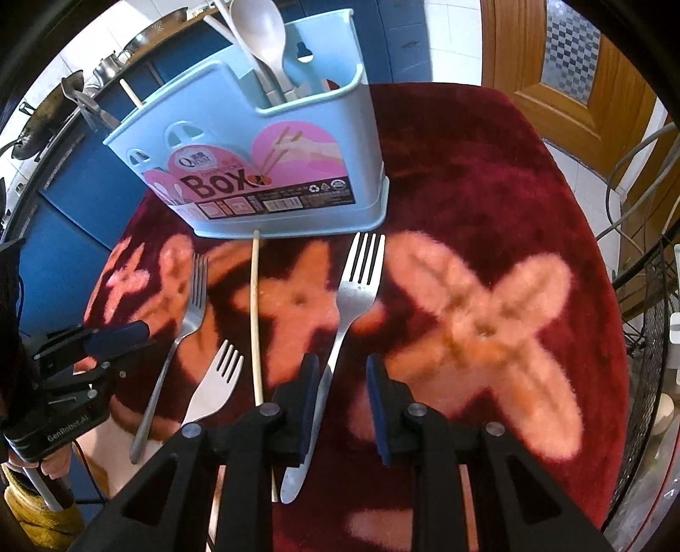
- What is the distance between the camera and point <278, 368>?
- 149 millimeters
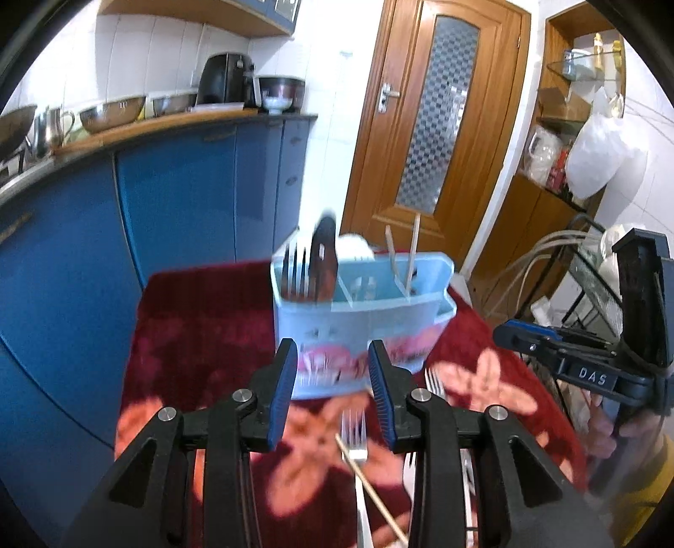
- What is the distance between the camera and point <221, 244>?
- 871 millimeters
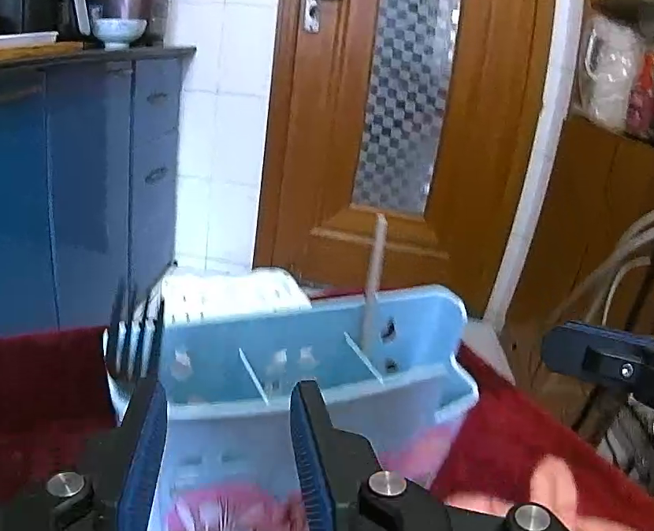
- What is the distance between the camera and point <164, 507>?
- 187 millimeters
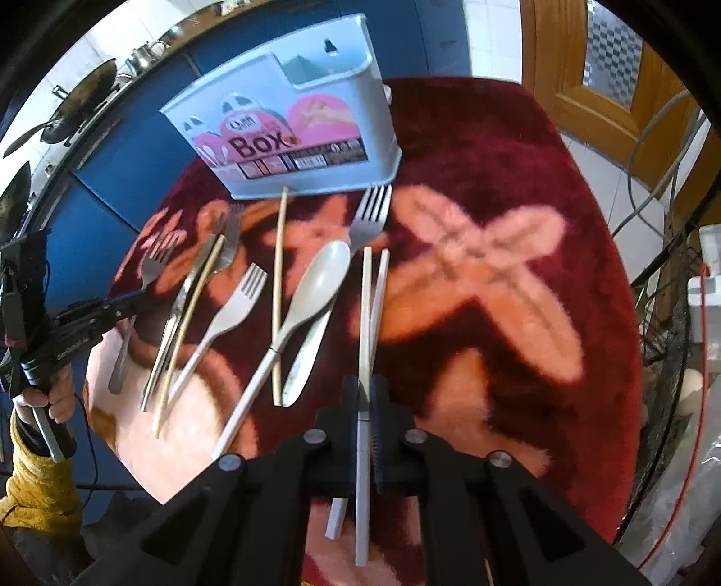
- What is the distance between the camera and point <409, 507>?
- 116 millimeters
